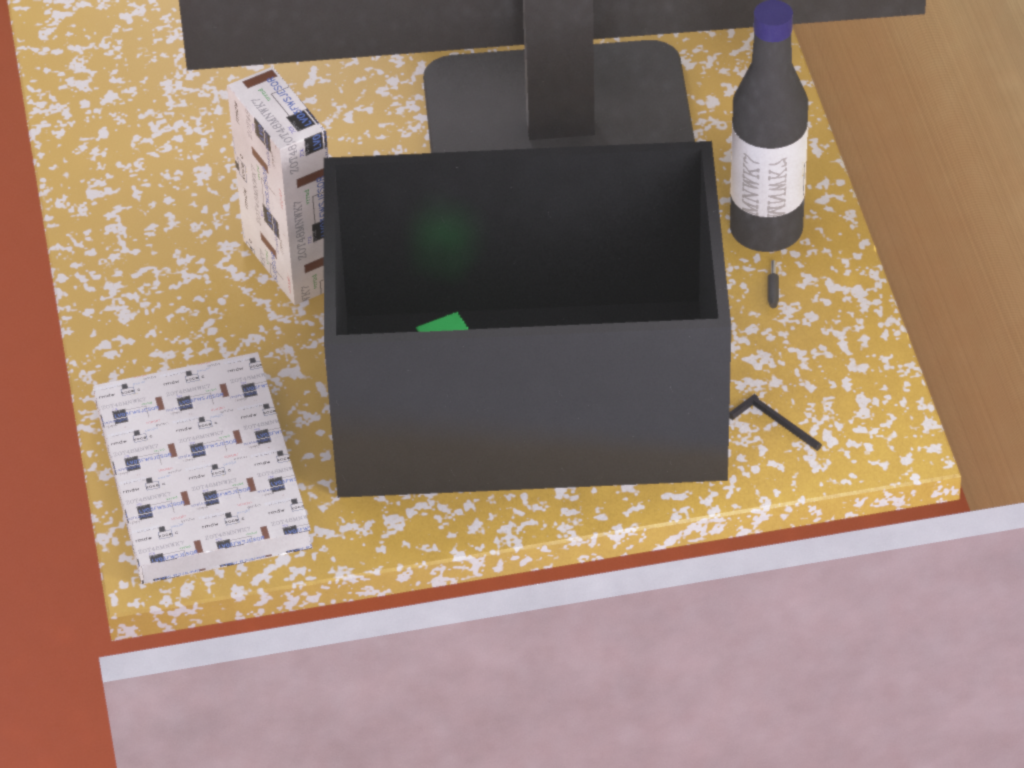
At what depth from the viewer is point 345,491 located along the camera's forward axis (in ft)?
9.630

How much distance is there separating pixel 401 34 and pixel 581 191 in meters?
0.252

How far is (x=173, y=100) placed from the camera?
3254mm

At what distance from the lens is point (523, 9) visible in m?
3.117

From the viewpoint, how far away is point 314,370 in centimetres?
303.3

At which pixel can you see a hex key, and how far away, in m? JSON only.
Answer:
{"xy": [775, 417], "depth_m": 2.979}

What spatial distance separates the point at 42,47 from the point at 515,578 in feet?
2.470

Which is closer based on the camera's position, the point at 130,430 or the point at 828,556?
the point at 828,556

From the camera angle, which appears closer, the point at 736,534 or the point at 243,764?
the point at 243,764

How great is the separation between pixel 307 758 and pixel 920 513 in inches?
56.07

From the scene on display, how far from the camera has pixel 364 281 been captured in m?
3.041

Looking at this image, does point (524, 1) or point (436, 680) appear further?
point (524, 1)

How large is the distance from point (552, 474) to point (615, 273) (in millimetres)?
201

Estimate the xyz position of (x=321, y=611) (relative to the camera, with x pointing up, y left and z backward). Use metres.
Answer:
(-0.219, 0.184, -3.695)

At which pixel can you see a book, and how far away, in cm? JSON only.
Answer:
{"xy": [201, 468], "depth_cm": 293.5}

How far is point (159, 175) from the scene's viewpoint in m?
3.191

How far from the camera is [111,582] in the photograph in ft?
9.473

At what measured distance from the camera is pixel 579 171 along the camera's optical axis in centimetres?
296.2

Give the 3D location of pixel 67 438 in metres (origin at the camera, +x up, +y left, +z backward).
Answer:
(-0.055, 0.448, -3.859)
